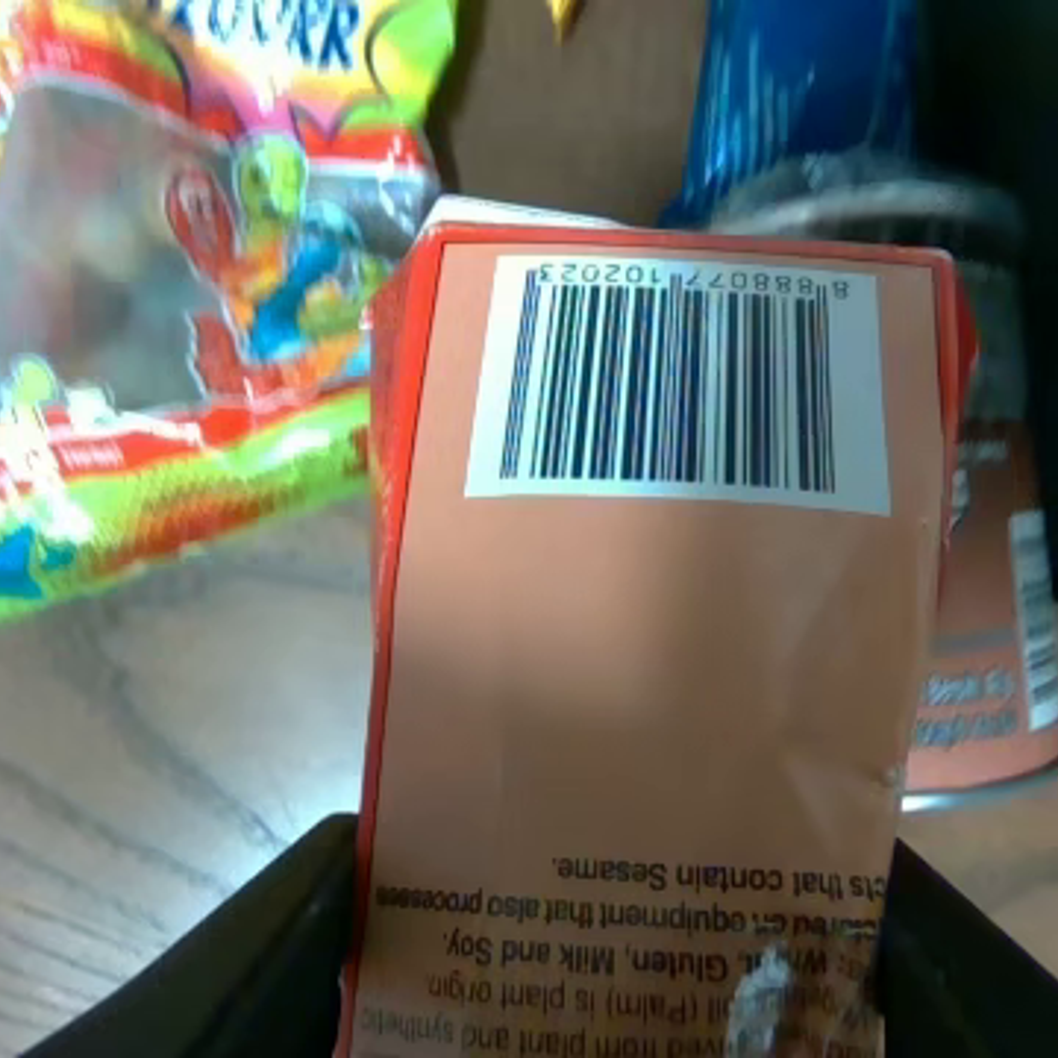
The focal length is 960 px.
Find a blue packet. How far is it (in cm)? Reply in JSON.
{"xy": [806, 77], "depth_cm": 16.7}
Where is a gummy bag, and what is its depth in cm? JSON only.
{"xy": [166, 145], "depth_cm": 18.5}
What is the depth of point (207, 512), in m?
0.17
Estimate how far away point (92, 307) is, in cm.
17.3
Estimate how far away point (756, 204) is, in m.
0.16
